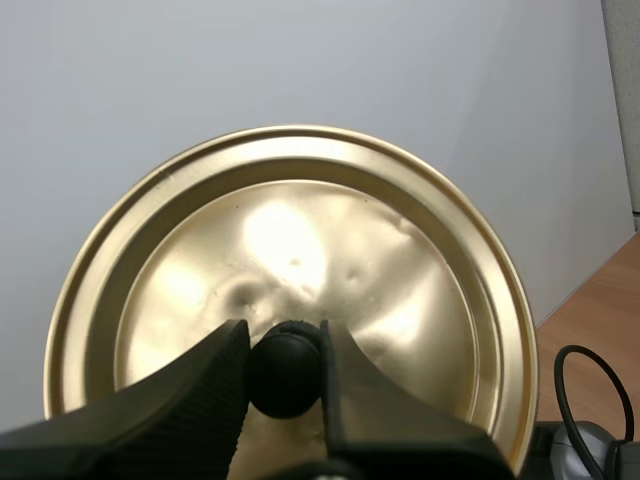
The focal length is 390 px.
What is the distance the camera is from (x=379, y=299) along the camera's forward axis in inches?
5.84

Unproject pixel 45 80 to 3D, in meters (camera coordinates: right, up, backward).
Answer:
(-0.221, 0.122, -0.306)

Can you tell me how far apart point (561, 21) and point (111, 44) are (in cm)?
56.4

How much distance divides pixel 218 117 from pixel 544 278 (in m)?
0.594

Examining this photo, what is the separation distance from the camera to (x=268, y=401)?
116 mm

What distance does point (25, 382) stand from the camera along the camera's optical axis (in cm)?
34.5

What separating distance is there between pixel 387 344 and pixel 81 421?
0.104 meters

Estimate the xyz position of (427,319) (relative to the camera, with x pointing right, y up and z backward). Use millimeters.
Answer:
(39, -32, -147)

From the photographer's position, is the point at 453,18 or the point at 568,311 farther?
the point at 568,311

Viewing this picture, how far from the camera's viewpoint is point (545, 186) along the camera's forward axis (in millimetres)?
604

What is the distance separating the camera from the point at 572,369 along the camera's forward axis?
0.603m

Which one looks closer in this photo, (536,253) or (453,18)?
(453,18)

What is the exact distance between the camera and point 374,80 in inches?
16.86

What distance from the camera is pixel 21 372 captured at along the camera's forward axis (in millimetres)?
340

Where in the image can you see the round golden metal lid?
[300, 230]

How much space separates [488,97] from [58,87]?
47.4cm

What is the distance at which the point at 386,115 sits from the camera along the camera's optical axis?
445 mm

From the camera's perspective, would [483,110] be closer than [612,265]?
Yes
